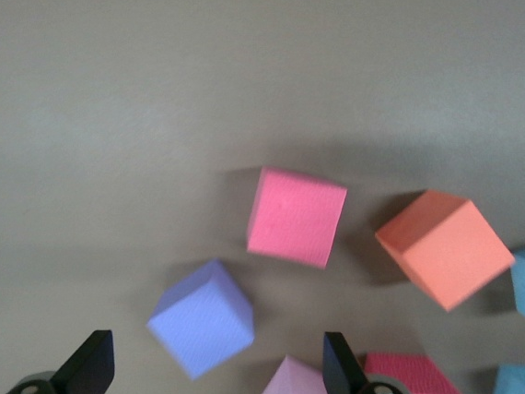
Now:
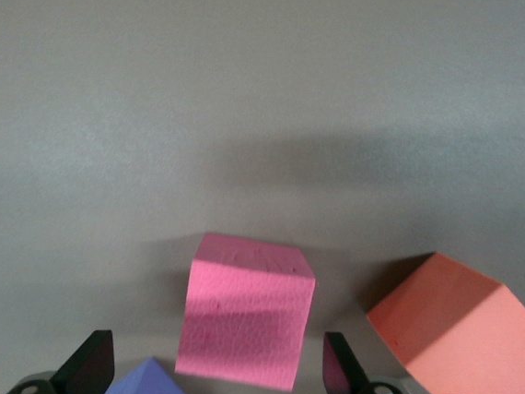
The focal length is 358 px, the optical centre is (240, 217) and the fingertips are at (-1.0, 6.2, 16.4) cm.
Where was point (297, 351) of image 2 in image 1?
[330, 239]
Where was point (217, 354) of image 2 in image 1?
[278, 239]
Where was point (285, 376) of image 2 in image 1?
[321, 256]
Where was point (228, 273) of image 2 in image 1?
[289, 183]
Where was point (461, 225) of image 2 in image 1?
[448, 170]
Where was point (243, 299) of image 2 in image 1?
[298, 201]
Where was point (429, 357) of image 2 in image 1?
[417, 249]
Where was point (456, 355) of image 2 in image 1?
[435, 249]
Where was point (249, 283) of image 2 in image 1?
[302, 191]
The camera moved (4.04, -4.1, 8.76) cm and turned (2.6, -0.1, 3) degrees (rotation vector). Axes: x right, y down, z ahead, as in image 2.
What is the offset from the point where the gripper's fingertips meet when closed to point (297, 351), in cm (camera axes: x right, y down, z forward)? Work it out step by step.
Match in image 1: (330, 239)
Lens distortion: small
Without the rotation = (330, 239) rotated by (-2.6, 0.1, -3) degrees = (332, 251)
Parallax in y = 251 - 351 = -100 px
Pixels from centre = 251 - 217 = 34 px
Depth = (focal length * move down - pixels from centre * move ahead) / parallax = (358 * (-4.1) - 34 * 8.76) / (-100) = (-1467.8 - 297.84) / (-100) = -1765.64 / (-100) = 17.7 cm
Right of the camera = (x - centre x) * depth / focal length = (297 - 240) * 17.7 / 358 = 2.8 cm
Down from the camera = (y - centre y) * depth / focal length = (351 - 217) * 17.7 / 358 = 6.6 cm
From the fingertips = (right, down, depth) - fingertips = (2.8, 6.6, 17.7) - (-1.0, 6.2, 16.4) = (3.8, 0.4, 1.3) cm
Between the fingers? maybe
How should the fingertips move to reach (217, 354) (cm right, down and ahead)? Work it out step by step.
Match in image 1: (278, 239)
Lens distortion: small
Without the rotation = (278, 239) rotated by (-2.6, 0.1, -3) degrees = (280, 253)
Parallax in y = 253 - 354 = -101 px
Pixels from centre = 253 - 217 = 36 px
Depth = (focal length * move down - pixels from centre * move ahead) / parallax = (358 * (-4.1) - 36 * 8.76) / (-101) = (-1467.8 - 315.36) / (-101) = -1783.16 / (-101) = 17.7 cm
Right of the camera = (x - centre x) * depth / focal length = (217 - 240) * 17.7 / 358 = -1.1 cm
Down from the camera = (y - centre y) * depth / focal length = (354 - 217) * 17.7 / 358 = 6.8 cm
From the fingertips = (right, down, depth) - fingertips = (-1.1, 6.8, 17.7) - (-1.0, 6.2, 16.4) = (-0.1, 0.6, 1.3) cm
Between the fingers? maybe
